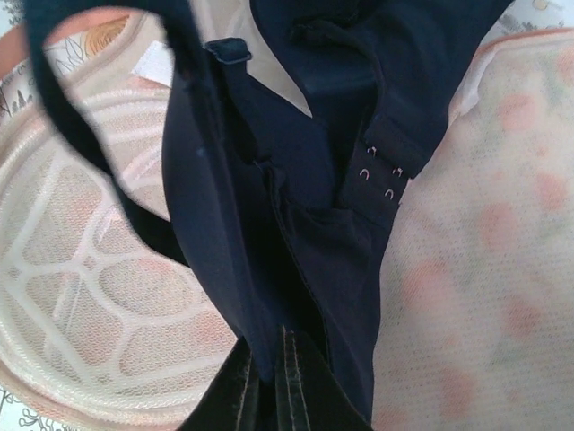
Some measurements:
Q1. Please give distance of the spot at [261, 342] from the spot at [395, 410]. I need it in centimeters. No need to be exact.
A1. I get 13cm.

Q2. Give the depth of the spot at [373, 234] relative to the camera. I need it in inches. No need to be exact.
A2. 7in from the camera.

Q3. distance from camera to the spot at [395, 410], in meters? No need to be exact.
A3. It's roughly 0.18m from the lens.

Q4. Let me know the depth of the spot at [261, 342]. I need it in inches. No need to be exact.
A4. The depth is 3in.

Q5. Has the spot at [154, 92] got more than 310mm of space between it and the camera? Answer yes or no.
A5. no

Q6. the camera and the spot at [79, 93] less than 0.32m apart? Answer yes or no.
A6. yes

